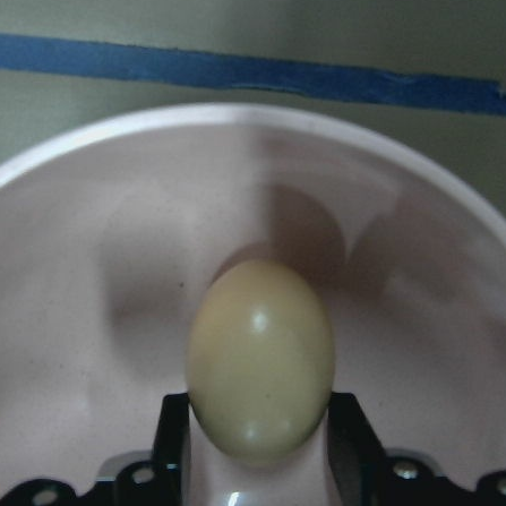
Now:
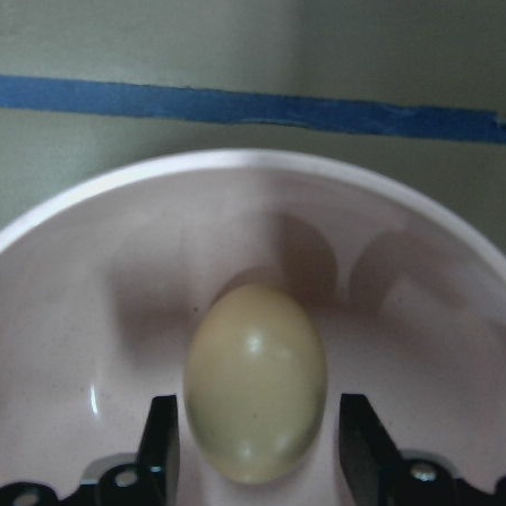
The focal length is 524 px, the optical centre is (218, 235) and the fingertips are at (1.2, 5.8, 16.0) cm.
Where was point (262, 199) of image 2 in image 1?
[255, 166]
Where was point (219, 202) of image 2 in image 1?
[209, 168]
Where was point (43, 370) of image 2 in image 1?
[28, 356]
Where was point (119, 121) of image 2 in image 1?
[102, 84]
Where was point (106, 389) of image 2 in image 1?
[101, 381]
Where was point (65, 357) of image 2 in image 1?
[52, 342]
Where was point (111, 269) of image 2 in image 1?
[98, 244]
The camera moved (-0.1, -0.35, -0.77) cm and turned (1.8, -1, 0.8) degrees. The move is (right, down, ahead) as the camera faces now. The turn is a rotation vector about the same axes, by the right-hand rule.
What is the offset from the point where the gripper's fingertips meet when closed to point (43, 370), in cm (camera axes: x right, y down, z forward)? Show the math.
In image 1: (28, 356)
Lens distortion: small
Corrected for the turn = (28, 356) rotated by (-1.8, 1, -0.8) degrees = (39, 375)
Parallax in y = 375 − 370 = 5 px, too small to triangulate
Depth by eye ≈ 15.5 cm
Right of the camera = (x − centre x) × depth / focal length = (43 − 218) × 15.5 / 524 = -5.2 cm
Down from the camera = (y − centre y) × depth / focal length = (370 − 235) × 15.5 / 524 = 4.0 cm
Offset = (right, down, depth) − fingertips = (-5.2, 4.0, 15.5) − (1.2, 5.8, 16.0) = (-6.4, -1.8, -0.5) cm
Between the fingers? no
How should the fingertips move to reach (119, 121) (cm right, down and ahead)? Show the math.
In image 1: (102, 84)
Lens distortion: small
Corrected for the turn = (102, 84) rotated by (-1.8, 1, -0.8) degrees = (111, 104)
Parallax in y = 104 − 121 = -17 px
Pixels from centre = 104 − 235 = -131 px
Depth = (focal length × move down − pixels from centre × move ahead) / parallax = (524 × (-0.35) − (-131) × (-0.77)) / (-17) = (-183.4 − 100.87) / (-17) = -284.27 / (-17) = 16.7 cm
Right of the camera = (x − centre x) × depth / focal length = (119 − 218) × 16.7 / 524 = -3.2 cm
Down from the camera = (y − centre y) × depth / focal length = (121 − 235) × 16.7 / 524 = -3.6 cm
Offset = (right, down, depth) − fingertips = (-3.2, -3.6, 16.7) − (1.2, 5.8, 16.0) = (-4.4, -9.4, 0.7) cm
Between the fingers? no
